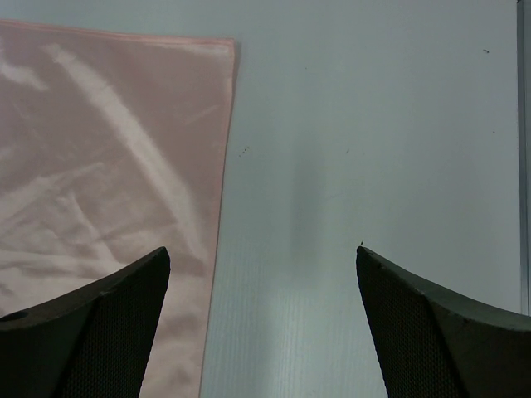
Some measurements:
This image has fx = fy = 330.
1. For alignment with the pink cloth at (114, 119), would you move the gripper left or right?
Left.
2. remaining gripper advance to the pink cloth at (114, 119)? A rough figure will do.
19 cm.
